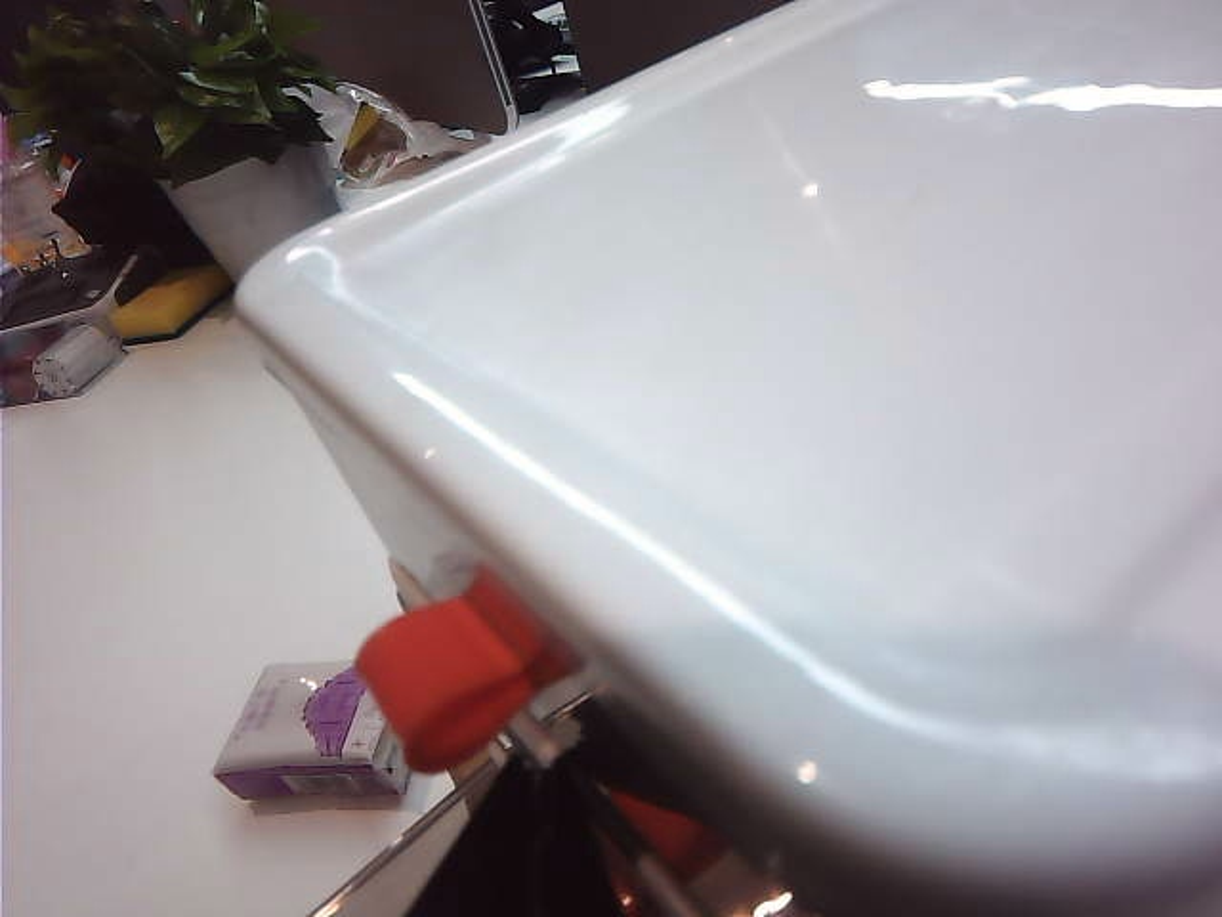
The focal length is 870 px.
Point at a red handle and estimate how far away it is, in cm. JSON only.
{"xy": [447, 669], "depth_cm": 8.6}
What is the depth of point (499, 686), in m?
0.084
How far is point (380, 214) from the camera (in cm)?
12.6
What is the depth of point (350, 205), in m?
1.043
